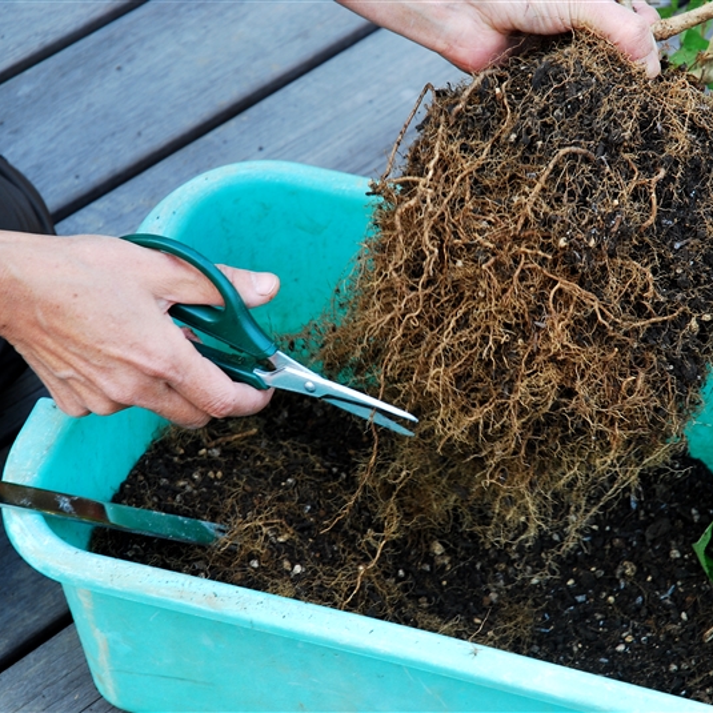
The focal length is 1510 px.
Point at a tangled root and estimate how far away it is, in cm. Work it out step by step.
Location: (559, 287)
Edges: (403, 527), (691, 79)
Size in pixels = sqrt((691 - 403)^2 + (527 - 79)^2) = 533 px
True size ≈ 25.8 cm
Depth = focal length * true size / size in pixels = 1510 * 25.8 / 533 = 73.1 cm
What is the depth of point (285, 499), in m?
0.826
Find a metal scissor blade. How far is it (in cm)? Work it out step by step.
Location: (333, 393)
Edges: (257, 369), (416, 423)
Size in pixels = sqrt((416 - 257)^2 + (423 - 369)^2) = 168 px
True size ≈ 8.4 cm
Depth = focal length * true size / size in pixels = 1510 * 8.4 / 168 = 75.5 cm
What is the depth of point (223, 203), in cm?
86.0
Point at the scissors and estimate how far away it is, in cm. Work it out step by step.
Location: (259, 345)
Edges: (123, 239), (413, 433)
Size in pixels = sqrt((413 - 123)^2 + (433 - 239)^2) = 349 px
True size ≈ 17.5 cm
Depth = focal length * true size / size in pixels = 1510 * 17.5 / 349 = 75.7 cm
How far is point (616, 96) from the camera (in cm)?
72.8
